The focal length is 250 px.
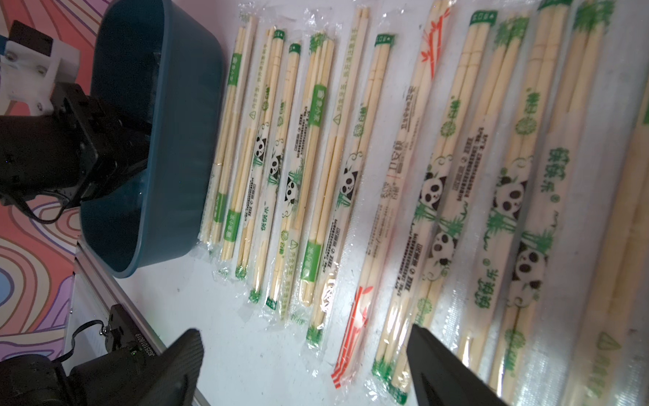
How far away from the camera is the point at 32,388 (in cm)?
22.1

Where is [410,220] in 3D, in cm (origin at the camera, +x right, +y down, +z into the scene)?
(5.2, 1.0, 15.4)

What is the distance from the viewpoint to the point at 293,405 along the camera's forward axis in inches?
7.64

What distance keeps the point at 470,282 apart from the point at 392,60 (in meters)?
0.13

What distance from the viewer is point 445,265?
0.460 ft

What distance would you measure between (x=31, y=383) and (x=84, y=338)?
0.780ft

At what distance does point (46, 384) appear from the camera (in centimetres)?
22.9

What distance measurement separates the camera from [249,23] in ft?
0.76

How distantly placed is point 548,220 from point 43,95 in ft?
1.22

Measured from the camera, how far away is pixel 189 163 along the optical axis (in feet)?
0.75

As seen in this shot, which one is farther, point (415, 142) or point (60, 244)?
point (60, 244)

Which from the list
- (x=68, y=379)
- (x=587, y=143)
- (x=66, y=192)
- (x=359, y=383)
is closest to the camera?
(x=587, y=143)

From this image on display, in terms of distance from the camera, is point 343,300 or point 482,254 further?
point 343,300

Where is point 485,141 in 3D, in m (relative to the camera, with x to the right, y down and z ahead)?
(0.082, -0.029, 0.132)

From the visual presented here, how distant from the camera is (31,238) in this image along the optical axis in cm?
40.7

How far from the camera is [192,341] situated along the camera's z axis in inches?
3.36

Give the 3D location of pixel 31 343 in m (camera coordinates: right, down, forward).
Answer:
(-0.564, 0.252, 0.443)

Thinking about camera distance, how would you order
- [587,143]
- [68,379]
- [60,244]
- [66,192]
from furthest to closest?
[60,244], [68,379], [66,192], [587,143]

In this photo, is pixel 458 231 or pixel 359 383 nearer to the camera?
pixel 458 231

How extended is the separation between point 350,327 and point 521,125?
14.2 centimetres

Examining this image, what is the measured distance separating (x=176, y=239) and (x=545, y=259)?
275 millimetres

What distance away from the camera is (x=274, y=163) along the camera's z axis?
20.5cm

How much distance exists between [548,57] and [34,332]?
2.601 feet
